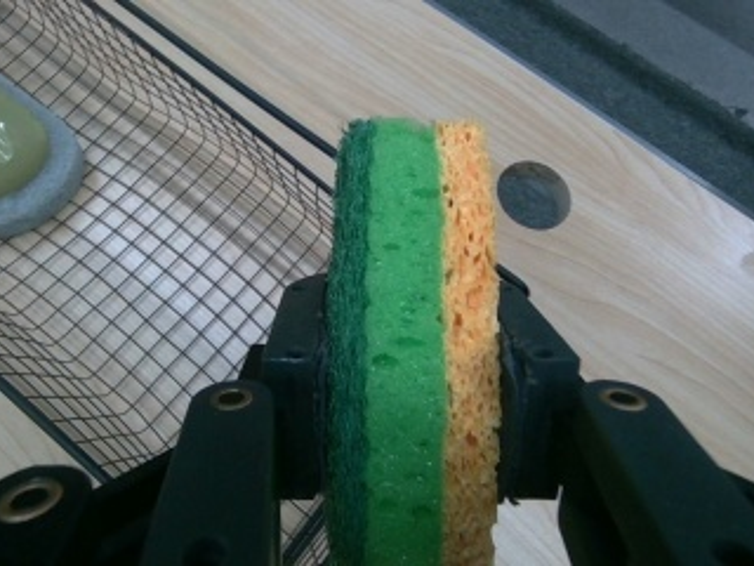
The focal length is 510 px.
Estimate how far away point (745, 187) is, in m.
1.07
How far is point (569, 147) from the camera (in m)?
0.34
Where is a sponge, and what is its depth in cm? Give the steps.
Pixel: (413, 279)
Opposite edges: (331, 340), (495, 340)
Span in pixels = 495 - 331 = 164 px
Real span ~ 2.5 cm
Depth = focal length * real span / span in pixels = 510 * 2.5 / 164 = 7.8 cm
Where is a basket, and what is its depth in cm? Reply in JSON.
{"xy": [107, 310], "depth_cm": 27.5}
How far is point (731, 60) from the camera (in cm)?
117.9
